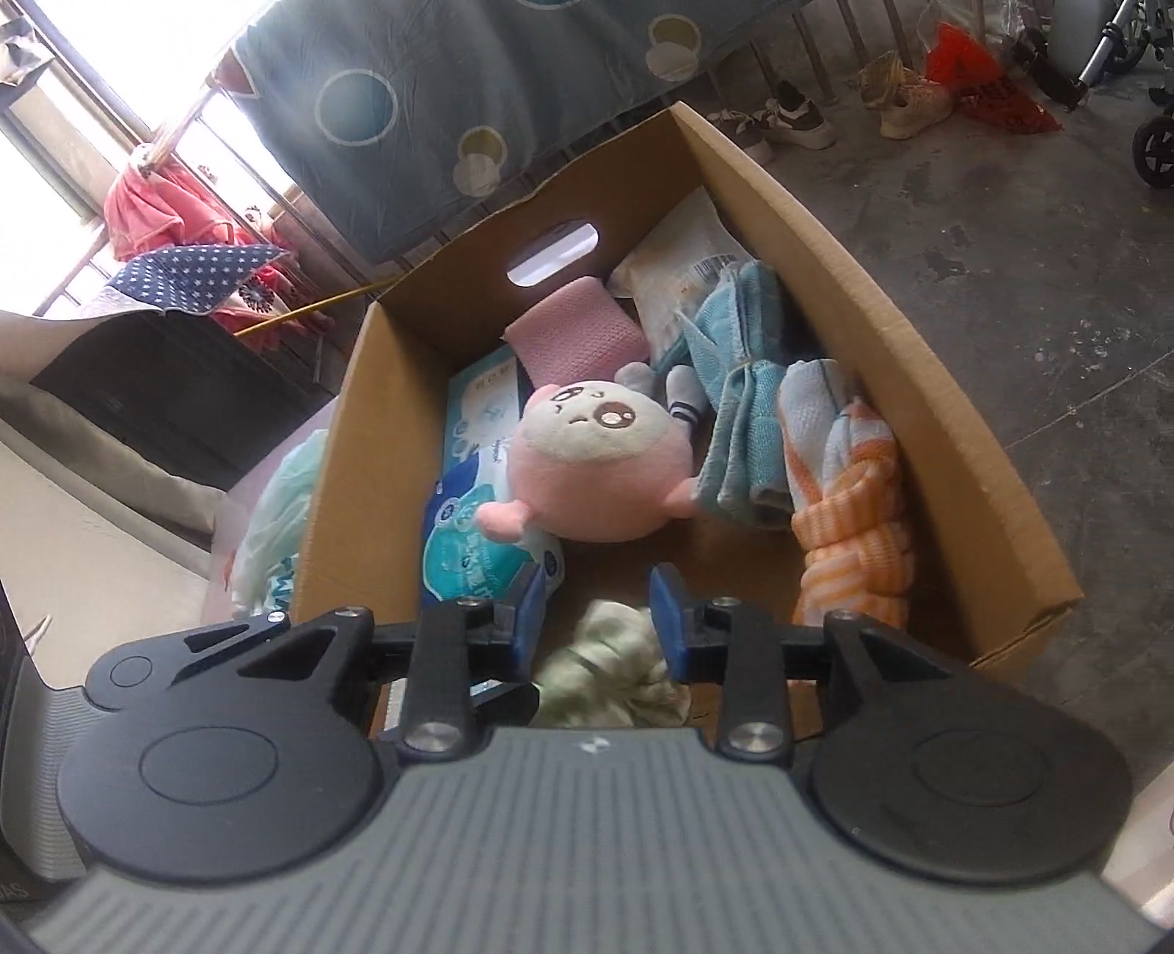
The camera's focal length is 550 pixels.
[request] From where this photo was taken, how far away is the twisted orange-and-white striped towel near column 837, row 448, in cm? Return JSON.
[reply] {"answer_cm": 16.9}
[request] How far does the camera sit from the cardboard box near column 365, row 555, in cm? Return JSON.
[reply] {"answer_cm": 28.7}
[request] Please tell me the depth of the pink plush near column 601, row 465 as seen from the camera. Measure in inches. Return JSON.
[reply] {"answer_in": 9.6}
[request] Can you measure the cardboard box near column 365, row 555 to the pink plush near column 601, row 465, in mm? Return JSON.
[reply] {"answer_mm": 151}
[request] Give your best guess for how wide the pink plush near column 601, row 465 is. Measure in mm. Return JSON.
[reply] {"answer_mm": 89}
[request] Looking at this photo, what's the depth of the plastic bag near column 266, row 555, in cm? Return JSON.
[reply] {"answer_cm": 31.8}
